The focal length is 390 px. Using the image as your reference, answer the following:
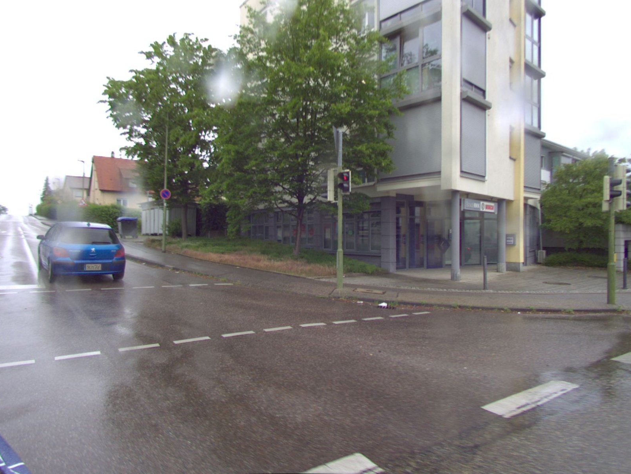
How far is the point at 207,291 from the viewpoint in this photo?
943 centimetres

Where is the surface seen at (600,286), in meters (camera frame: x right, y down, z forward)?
(8.65, 1.47, 12.46)

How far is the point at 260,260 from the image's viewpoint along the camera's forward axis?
13824mm

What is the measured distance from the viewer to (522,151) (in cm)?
1669

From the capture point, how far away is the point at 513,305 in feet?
29.1

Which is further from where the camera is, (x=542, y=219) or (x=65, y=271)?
(x=542, y=219)

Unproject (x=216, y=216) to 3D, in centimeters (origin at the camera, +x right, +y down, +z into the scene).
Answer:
(-624, -124, 2452)

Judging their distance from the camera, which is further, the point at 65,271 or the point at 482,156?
the point at 482,156

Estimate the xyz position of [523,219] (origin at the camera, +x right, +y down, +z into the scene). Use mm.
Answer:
(8534, -705, 16675)

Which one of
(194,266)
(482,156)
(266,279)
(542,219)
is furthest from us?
(542,219)

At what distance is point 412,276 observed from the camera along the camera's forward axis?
14.2 m

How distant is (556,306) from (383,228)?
776cm

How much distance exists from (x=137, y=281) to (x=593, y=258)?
20.3 meters

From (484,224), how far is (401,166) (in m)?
6.72

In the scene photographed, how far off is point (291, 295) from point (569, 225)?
610 inches

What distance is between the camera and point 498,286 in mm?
11571

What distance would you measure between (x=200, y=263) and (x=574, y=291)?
1164cm

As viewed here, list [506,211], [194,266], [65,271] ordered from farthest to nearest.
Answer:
1. [506,211]
2. [194,266]
3. [65,271]

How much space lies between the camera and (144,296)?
8.38 meters

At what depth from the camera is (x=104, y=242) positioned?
8.89m

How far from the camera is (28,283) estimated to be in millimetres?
9232

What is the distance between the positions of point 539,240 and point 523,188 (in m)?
8.10

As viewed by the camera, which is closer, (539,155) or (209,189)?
(209,189)
